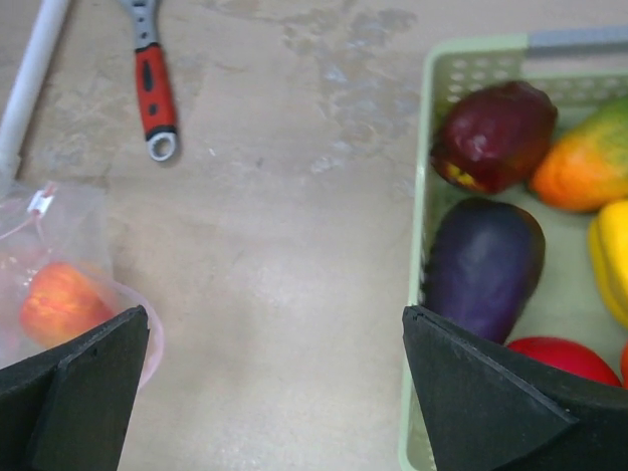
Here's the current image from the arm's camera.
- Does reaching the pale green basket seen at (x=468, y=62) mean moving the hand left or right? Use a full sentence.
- The side of the gripper that the pale green basket seen at (x=468, y=62) is on is the right.
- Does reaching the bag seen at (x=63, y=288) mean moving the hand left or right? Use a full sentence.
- The side of the gripper that the bag seen at (x=63, y=288) is on is the left.
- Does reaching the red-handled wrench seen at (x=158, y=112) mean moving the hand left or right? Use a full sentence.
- The side of the gripper that the red-handled wrench seen at (x=158, y=112) is on is the left.
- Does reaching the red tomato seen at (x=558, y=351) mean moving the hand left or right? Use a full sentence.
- The side of the gripper that the red tomato seen at (x=558, y=351) is on is the right.
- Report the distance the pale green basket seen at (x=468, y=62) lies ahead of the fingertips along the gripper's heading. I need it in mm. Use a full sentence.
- Depth-wise, along the approach, the pale green basket seen at (x=468, y=62) lies in front of the fingers by 222 mm.
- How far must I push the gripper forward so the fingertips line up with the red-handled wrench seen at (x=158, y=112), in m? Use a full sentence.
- Moving straight along its axis, the tool tip reaches the level of the red-handled wrench seen at (x=158, y=112) after 0.321 m.
